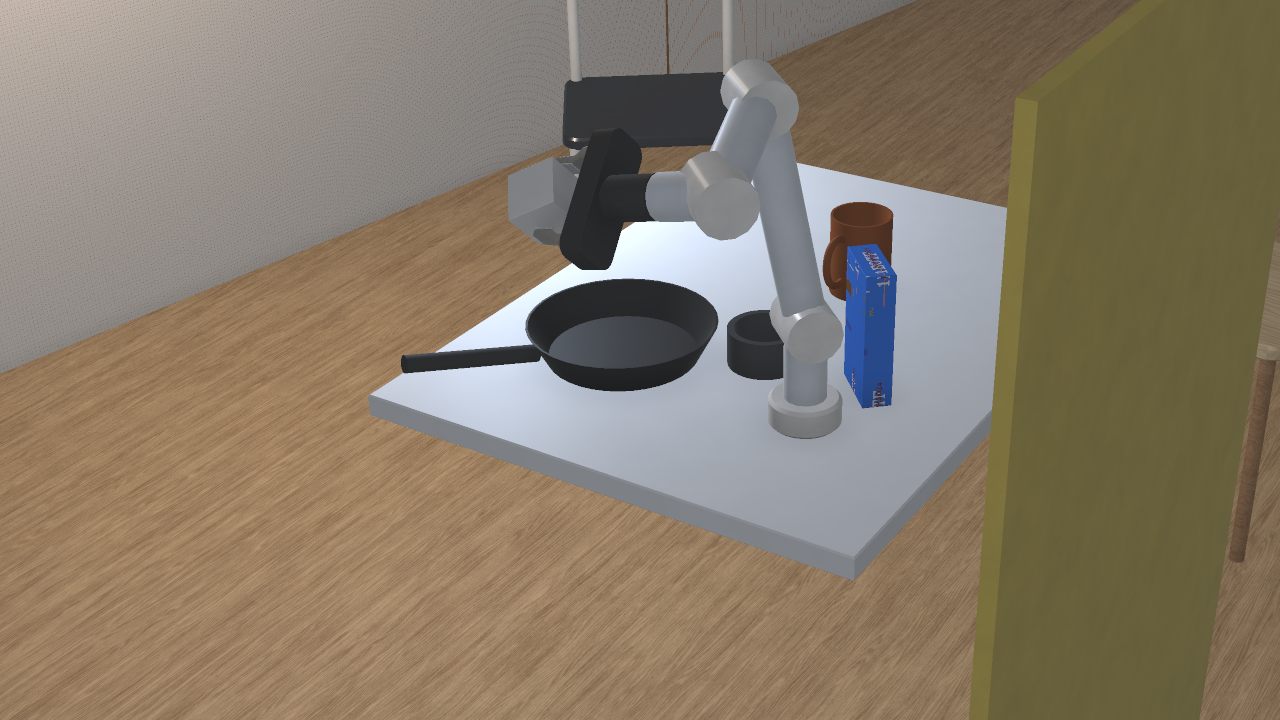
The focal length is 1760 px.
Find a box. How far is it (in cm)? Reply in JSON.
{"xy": [870, 325], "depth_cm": 201.1}
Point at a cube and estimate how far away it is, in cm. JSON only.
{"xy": [540, 196], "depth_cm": 181.0}
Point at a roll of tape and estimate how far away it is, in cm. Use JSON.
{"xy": [755, 346], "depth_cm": 211.1}
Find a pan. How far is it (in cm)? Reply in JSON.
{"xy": [602, 336], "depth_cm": 223.4}
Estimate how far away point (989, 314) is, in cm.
226.1
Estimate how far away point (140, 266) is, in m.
4.29
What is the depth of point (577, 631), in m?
3.18
